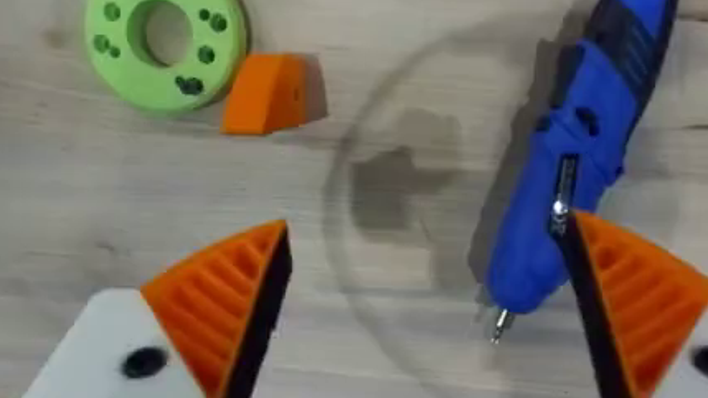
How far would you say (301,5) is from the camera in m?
0.362

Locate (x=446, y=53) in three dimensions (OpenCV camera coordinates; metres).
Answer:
(0.055, -0.086, 0.355)

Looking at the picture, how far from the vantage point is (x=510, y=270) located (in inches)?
13.05

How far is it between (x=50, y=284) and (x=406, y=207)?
24.0 centimetres

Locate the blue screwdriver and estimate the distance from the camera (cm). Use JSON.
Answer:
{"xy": [578, 164], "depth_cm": 31.2}

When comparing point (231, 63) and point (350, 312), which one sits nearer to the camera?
point (231, 63)

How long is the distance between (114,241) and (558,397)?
304 mm

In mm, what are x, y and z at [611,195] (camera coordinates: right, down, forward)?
(157, -2, 355)

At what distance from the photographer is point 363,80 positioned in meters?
0.364

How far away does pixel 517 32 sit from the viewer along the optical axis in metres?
0.347

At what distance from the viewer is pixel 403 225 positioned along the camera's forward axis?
14.81 inches

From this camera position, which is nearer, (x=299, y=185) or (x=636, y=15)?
(x=636, y=15)

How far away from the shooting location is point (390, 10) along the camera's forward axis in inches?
13.97

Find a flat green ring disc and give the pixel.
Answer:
[167,30]

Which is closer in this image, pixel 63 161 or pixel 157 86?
pixel 157 86

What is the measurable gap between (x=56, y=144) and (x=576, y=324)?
0.345 meters

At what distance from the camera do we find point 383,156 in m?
0.370

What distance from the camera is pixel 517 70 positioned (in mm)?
350

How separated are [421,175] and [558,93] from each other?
0.095 metres
